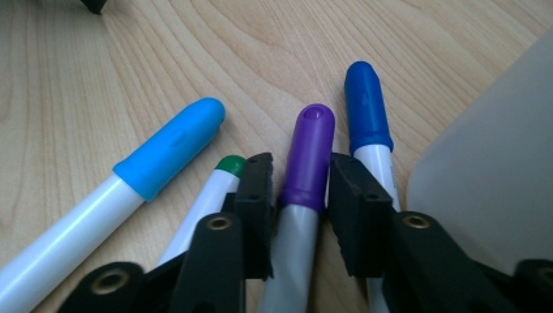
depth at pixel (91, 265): 3.8 inches
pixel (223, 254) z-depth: 2.2 inches
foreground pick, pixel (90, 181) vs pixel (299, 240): Pixel (299, 240)
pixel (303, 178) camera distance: 3.4 inches
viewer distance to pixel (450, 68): 6.1 inches
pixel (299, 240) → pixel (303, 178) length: 0.7 inches
